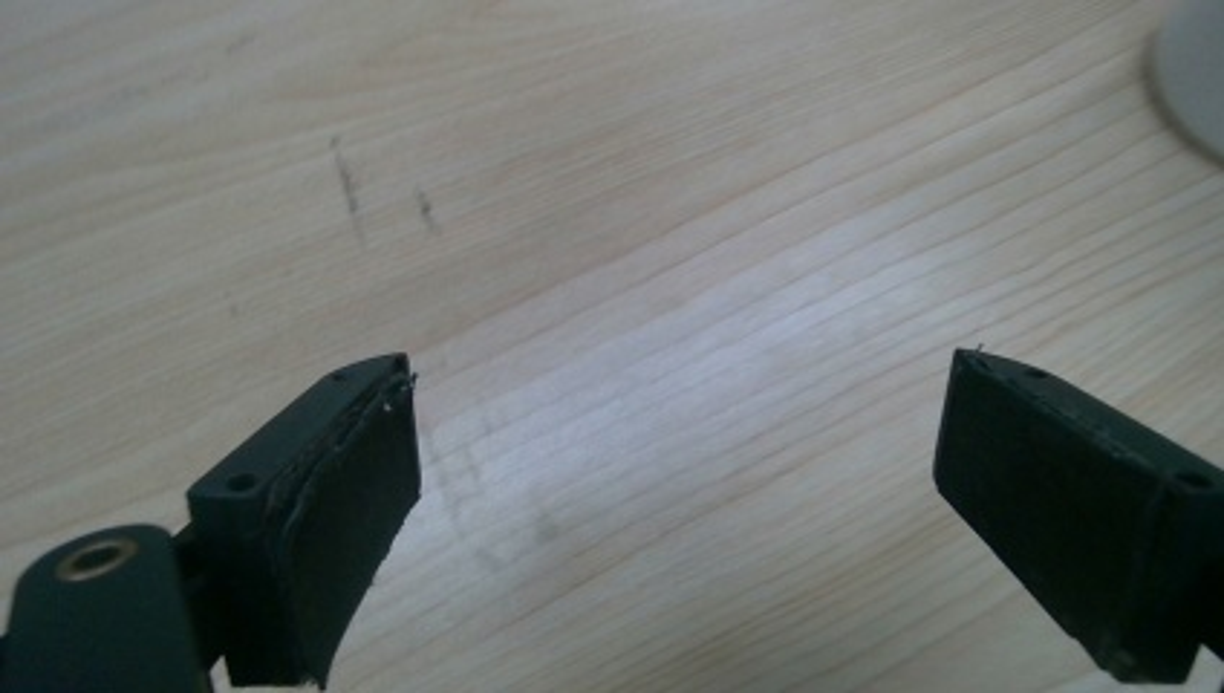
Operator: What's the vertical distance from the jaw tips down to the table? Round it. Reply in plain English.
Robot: The fingertips are 5 centimetres off the table.
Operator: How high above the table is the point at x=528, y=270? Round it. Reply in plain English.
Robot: The point at x=528, y=270 is 0 centimetres above the table.
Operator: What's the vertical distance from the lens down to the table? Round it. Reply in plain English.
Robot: The lens's height over the table is 16 centimetres.
